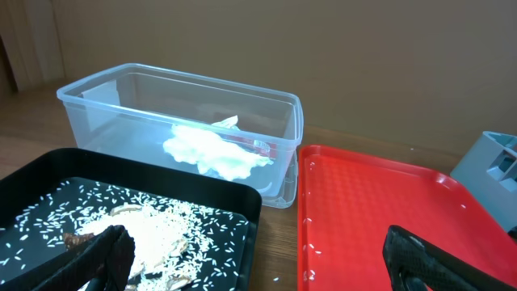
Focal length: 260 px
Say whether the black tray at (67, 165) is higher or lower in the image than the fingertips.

Higher

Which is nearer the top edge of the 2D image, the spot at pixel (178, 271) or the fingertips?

The fingertips

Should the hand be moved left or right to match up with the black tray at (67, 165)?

Left

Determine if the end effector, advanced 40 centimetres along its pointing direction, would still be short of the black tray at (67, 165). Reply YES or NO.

NO

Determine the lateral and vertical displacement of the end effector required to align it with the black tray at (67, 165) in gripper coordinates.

Left: 24.5 centimetres, down: 9.6 centimetres

